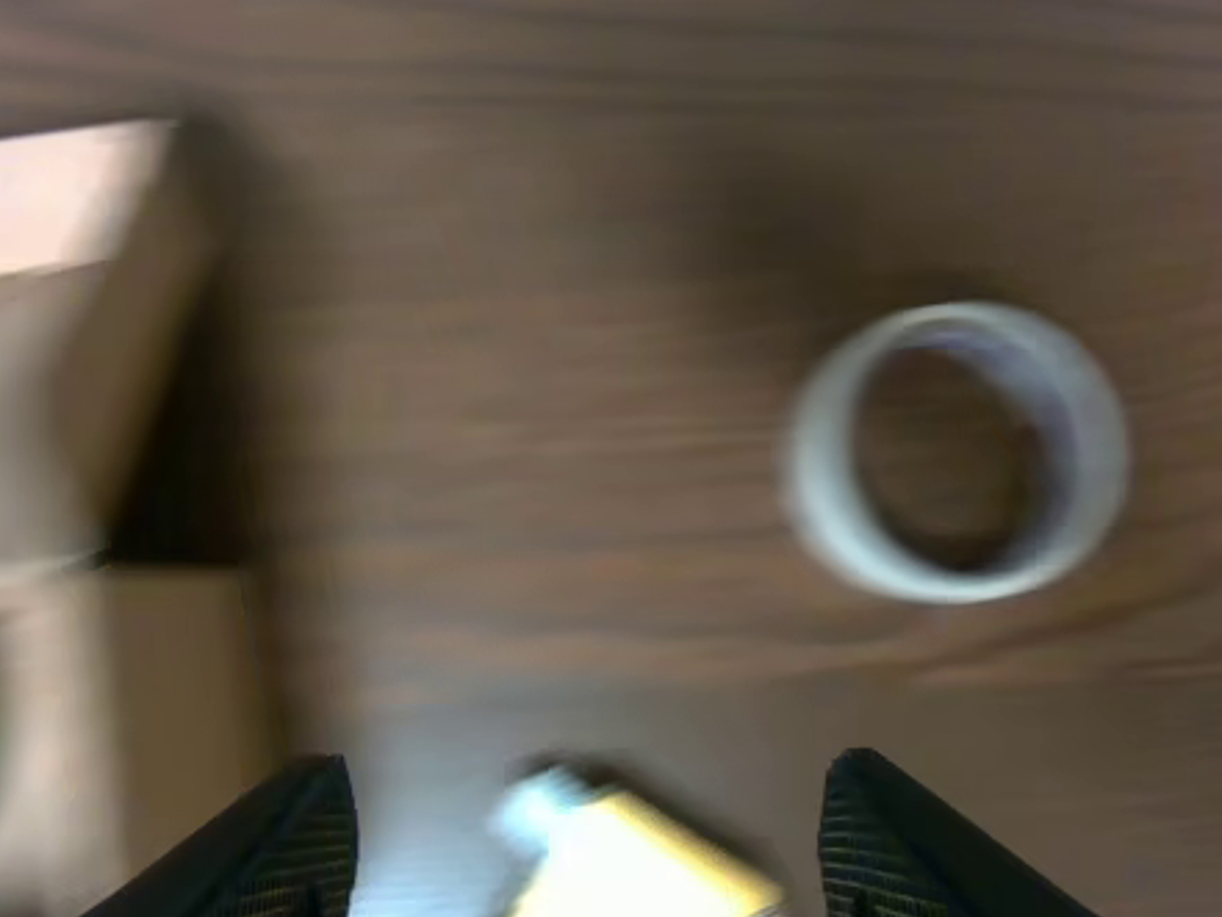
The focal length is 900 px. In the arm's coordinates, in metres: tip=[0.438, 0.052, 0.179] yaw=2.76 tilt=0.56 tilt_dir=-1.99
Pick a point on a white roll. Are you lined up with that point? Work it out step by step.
White roll: pixel (1032, 364)
Where the gripper would land: (572, 677)
Error right in the image ≈ 0.144 m
Error up in the image ≈ 0.100 m
Image right, in the arm's axes = (cos(yaw), sin(yaw)) = (cos(2.76), sin(2.76)) = (-0.928, 0.372)
Image up, in the arm's axes = (-sin(yaw), cos(yaw)) = (-0.372, -0.928)
Move = error right × image right + error up × image up = 0.144 × (-0.928, 0.372) + 0.100 × (-0.372, -0.928) = (-0.171, -0.039) m
Goal = tip + move = (0.438, 0.052) + (-0.171, -0.039) = (0.267, 0.013) m
Length of the move = √((-0.171)² + (-0.039)²) = 0.175 m
Lined up (within 0.02 m)? 0.175 ≥ 0.02, so no
